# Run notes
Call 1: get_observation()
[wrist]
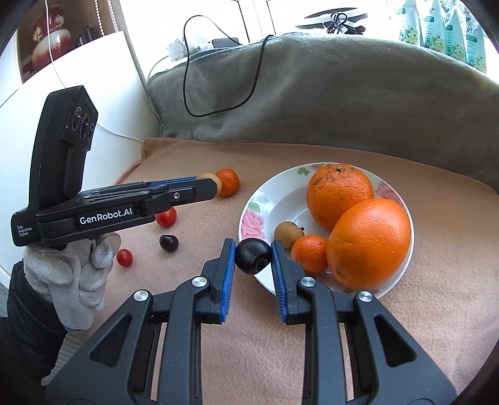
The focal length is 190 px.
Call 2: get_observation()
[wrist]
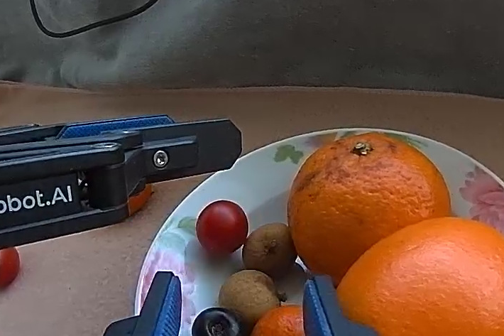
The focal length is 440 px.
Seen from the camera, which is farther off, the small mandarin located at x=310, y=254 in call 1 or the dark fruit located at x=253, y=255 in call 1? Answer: The small mandarin.
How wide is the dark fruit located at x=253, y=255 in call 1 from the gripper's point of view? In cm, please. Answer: 2.2 cm.
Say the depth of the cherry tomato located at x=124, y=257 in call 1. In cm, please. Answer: 21.2 cm.
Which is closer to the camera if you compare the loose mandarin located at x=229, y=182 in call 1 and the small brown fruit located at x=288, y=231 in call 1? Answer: The small brown fruit.
